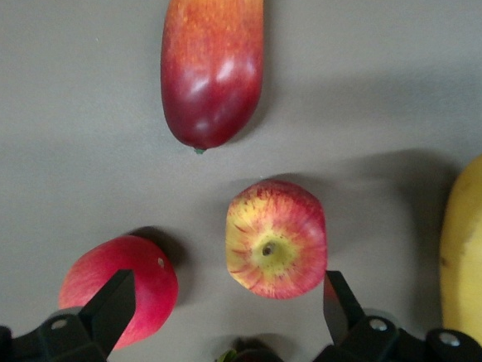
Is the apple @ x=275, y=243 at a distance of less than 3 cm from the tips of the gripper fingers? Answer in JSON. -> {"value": false}
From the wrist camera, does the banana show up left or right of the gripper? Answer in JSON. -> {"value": "right"}
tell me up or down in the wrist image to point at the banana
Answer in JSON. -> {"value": "up"}
